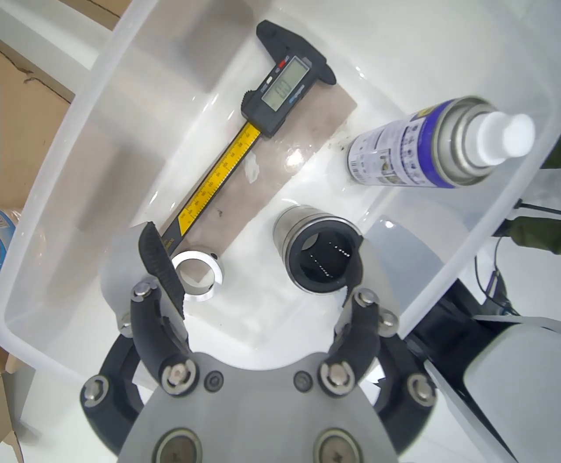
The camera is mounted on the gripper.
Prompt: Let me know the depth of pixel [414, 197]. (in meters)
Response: Depth: 0.175 m.

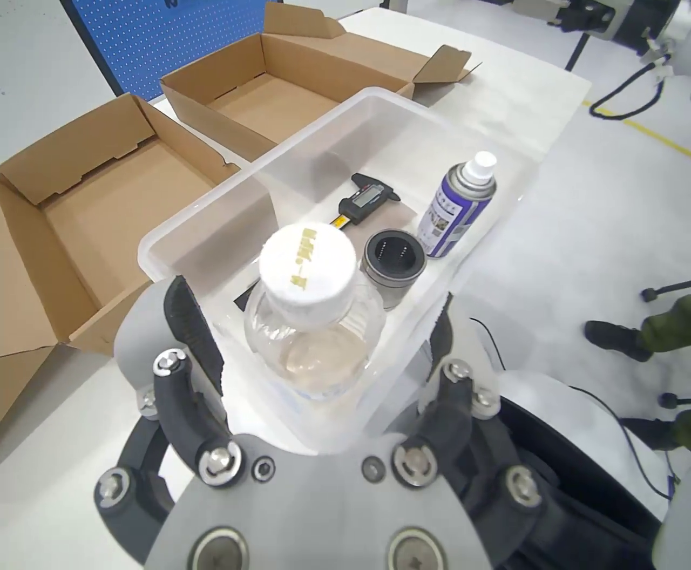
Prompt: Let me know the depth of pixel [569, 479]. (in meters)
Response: Depth: 0.536 m.

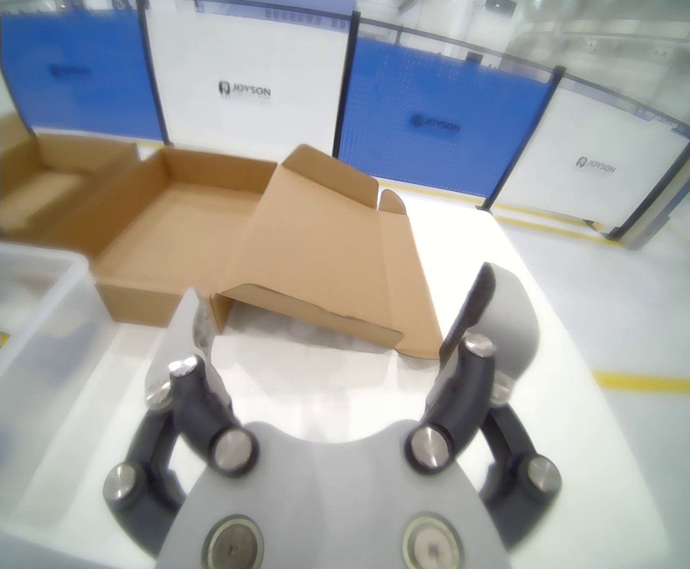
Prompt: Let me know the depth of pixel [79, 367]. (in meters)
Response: Depth: 0.225 m.

